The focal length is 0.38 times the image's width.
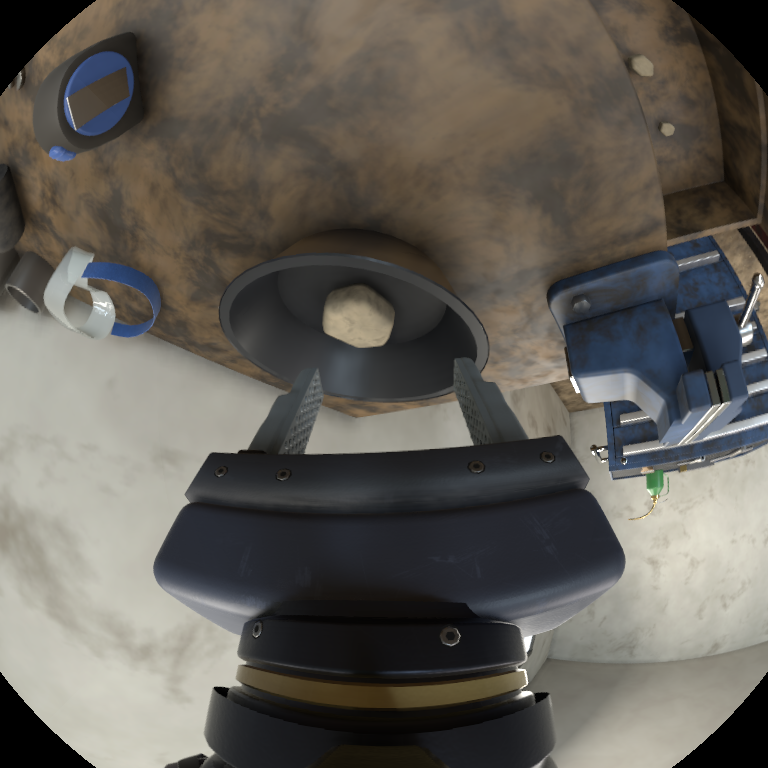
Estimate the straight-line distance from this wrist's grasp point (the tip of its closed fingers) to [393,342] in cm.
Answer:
17.2

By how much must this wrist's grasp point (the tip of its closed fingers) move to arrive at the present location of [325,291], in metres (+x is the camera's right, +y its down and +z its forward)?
(-0.056, -0.083, 0.093)

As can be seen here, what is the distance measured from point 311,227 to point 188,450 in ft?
1.380

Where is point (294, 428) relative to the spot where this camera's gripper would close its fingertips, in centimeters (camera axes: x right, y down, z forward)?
(-4.0, 2.2, -4.6)

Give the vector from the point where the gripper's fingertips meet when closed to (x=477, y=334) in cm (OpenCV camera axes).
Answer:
(6.3, -3.1, 2.7)

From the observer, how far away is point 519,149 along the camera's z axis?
11.2 centimetres

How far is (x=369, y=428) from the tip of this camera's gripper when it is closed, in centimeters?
56.1

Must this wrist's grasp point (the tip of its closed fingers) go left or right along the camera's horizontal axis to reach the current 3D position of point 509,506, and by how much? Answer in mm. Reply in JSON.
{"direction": "right", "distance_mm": 26}

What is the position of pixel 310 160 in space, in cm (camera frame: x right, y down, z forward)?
(-4.5, -13.8, 13.7)

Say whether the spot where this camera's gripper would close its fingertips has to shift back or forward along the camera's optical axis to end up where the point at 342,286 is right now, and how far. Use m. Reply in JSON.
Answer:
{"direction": "forward", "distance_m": 0.084}

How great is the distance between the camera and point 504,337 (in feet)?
0.966

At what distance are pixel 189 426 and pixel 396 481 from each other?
0.487 meters

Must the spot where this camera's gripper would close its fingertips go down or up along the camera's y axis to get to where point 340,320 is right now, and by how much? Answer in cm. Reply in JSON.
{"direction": "up", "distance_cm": 5.1}

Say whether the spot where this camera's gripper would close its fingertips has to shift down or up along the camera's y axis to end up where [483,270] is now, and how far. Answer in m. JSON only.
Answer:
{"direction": "up", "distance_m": 0.088}

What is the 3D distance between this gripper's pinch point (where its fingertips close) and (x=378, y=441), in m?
0.580

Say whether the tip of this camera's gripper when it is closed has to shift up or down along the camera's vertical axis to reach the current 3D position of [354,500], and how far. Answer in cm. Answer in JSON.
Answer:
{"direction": "down", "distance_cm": 3.0}

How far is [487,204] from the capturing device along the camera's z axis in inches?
6.07

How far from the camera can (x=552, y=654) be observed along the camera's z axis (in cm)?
181.6

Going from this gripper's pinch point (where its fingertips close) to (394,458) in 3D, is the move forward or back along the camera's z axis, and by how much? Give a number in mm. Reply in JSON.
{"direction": "back", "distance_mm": 89}

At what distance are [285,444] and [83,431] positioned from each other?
0.468m
